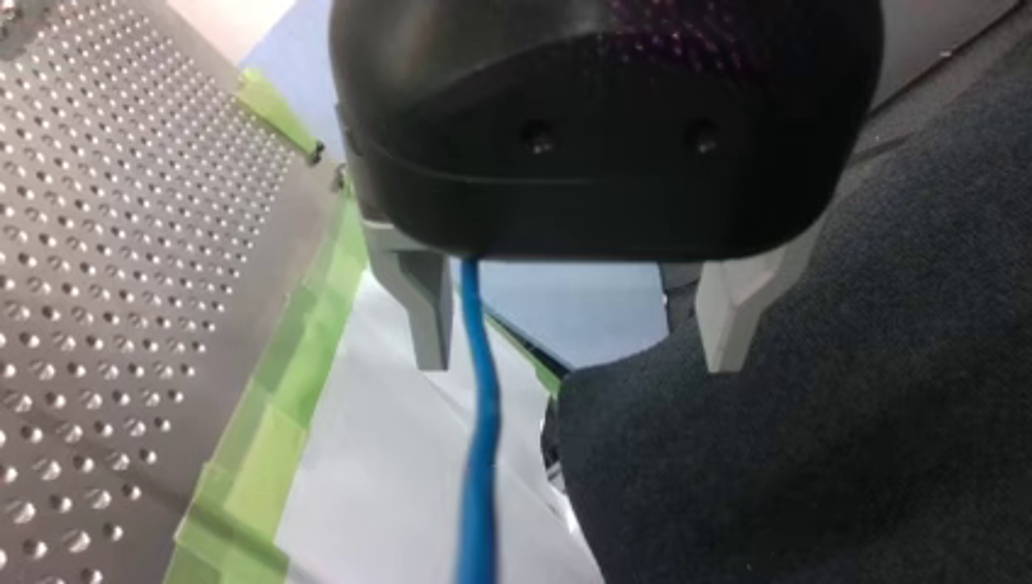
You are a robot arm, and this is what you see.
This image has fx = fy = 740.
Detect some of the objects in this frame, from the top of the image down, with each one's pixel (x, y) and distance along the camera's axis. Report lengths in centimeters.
1. green tape: [256, 91], 62.0 cm
2. perforated metal panel: [154, 232], 39.7 cm
3. green tape: [227, 534], 30.5 cm

